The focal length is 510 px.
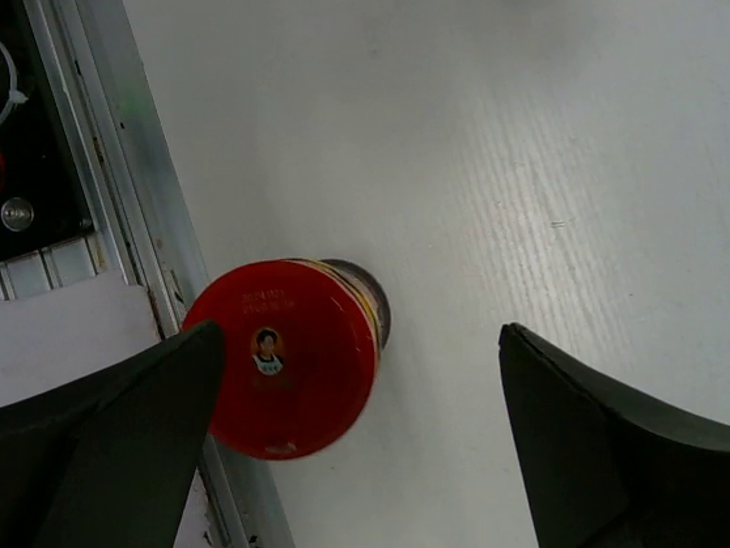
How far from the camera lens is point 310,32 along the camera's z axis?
29.6cm

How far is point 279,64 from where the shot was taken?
29.9 cm

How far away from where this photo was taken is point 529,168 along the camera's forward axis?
287mm

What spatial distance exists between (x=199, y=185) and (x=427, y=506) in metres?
0.232

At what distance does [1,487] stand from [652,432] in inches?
3.38

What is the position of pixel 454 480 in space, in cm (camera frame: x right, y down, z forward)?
(5.2, 12.0, 29.6)

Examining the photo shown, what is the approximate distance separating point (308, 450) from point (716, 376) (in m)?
0.248

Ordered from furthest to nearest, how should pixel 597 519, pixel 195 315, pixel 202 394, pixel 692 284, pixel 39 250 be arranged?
pixel 39 250
pixel 692 284
pixel 195 315
pixel 202 394
pixel 597 519

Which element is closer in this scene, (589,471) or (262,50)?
(589,471)

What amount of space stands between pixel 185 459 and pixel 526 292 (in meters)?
0.217

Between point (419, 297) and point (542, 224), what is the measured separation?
0.081m

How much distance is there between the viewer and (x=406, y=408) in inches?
11.70

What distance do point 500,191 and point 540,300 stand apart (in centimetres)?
6.6

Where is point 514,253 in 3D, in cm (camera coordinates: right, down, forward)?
(8.5, -1.2, 28.8)

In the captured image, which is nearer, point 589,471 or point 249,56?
point 589,471

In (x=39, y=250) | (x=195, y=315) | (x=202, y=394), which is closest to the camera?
(x=202, y=394)

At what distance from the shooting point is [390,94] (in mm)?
293

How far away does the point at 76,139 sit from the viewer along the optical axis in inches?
12.19

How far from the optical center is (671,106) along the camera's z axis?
0.278 m

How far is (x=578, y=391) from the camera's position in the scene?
0.299 feet

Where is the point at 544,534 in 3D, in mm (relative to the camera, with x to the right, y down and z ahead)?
(38, 55, 106)

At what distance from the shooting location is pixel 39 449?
0.072 meters

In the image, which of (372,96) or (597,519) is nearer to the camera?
(597,519)
